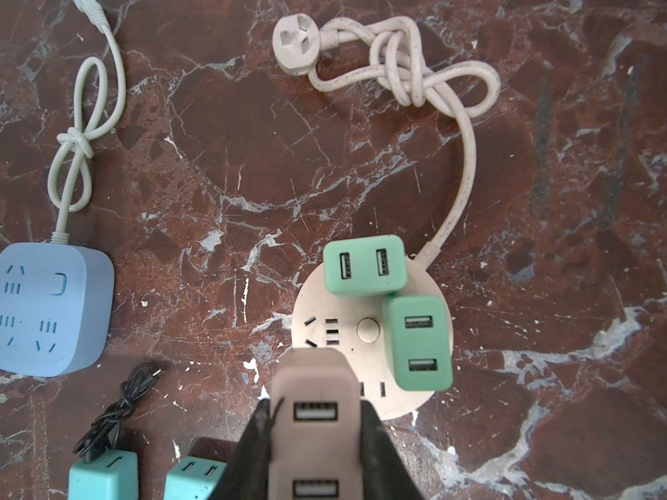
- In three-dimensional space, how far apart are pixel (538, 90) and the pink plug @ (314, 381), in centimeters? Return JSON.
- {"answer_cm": 25}
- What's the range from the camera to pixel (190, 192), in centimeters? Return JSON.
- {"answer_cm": 24}
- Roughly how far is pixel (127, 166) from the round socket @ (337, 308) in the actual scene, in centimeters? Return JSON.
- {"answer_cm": 23}
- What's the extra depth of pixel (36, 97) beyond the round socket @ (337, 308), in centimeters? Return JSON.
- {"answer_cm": 9}
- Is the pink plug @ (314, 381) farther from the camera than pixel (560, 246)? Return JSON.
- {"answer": false}
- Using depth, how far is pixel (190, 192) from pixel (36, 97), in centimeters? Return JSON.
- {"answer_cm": 21}
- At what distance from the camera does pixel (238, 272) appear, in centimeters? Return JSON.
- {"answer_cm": 22}
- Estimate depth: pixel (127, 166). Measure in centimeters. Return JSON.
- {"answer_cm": 25}
